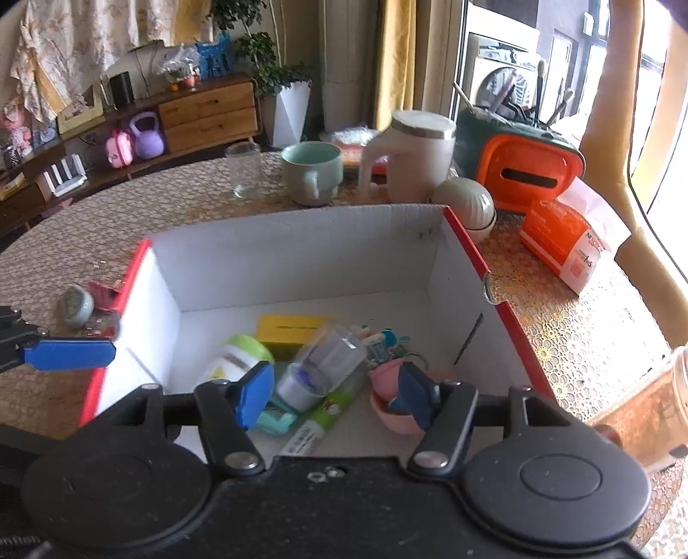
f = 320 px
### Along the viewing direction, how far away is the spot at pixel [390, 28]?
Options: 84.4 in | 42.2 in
42.2 in

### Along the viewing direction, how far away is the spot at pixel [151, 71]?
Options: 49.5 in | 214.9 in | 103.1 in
49.5 in

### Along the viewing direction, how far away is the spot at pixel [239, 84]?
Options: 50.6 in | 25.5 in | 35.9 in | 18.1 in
50.6 in

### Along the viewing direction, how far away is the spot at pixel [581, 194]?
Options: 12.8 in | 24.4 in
12.8 in

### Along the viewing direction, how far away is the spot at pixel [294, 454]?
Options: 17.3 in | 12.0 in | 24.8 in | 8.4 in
8.4 in

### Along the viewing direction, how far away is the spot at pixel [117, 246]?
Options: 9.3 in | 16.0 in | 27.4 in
16.0 in

